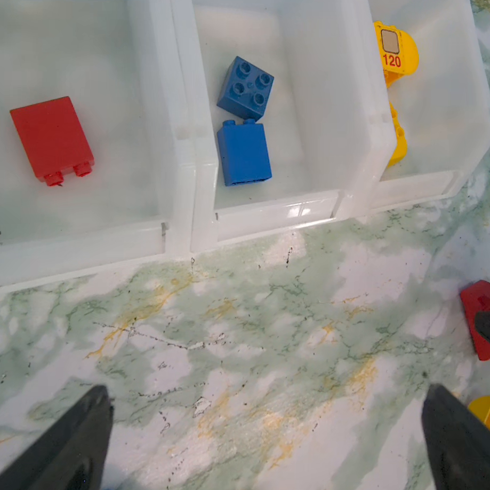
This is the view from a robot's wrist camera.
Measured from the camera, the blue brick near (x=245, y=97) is 25 cm away.
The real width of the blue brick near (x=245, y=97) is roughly 3 cm.
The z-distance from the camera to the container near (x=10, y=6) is 22 cm.
